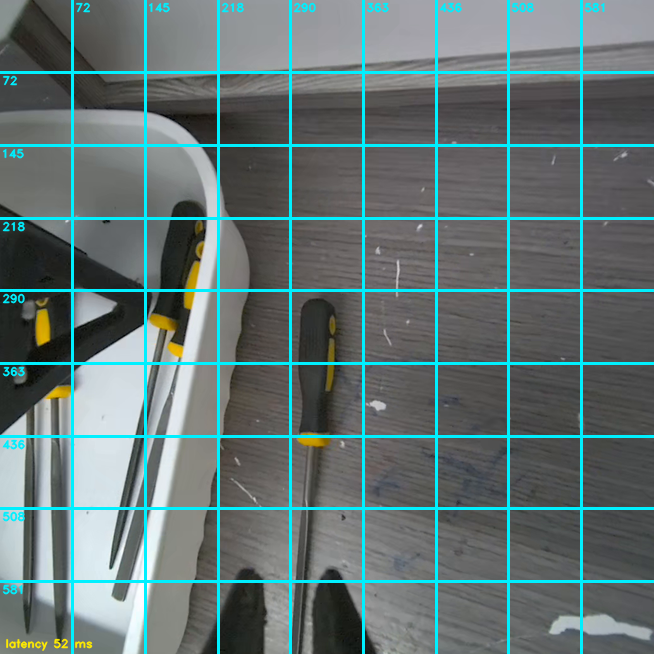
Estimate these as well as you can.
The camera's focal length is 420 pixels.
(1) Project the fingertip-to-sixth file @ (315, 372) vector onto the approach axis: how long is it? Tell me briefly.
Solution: 0.097 m forward.
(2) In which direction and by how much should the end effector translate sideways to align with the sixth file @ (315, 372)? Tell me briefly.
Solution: From here, 0.007 m right.
